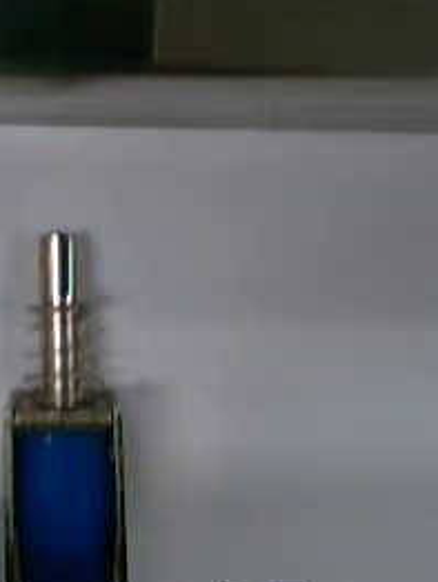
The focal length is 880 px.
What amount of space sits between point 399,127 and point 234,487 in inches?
2.23

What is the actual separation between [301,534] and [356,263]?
42 mm

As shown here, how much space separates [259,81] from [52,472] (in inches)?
2.14

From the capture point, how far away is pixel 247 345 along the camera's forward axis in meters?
0.126

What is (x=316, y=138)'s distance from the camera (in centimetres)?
11.9

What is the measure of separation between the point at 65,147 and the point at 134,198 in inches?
0.45

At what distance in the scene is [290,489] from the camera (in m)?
0.135

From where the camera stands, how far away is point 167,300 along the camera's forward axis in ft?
0.400

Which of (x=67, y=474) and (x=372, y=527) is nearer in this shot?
(x=67, y=474)

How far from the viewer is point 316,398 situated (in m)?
0.131

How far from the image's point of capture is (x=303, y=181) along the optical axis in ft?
0.395

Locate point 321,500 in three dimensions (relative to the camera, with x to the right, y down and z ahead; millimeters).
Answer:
(15, 31, 137)

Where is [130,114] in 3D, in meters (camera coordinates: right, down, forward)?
(-0.011, -0.022, 0.107)

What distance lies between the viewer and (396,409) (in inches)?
5.28

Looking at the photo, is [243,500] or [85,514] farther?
[243,500]

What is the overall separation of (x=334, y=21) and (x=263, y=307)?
0.161ft

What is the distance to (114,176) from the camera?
4.52 inches

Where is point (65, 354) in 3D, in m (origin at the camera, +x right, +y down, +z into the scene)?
(-0.021, 0.009, 0.118)

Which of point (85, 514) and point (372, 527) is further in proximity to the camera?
point (372, 527)

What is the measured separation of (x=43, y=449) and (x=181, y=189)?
3.8cm

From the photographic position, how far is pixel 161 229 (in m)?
0.118
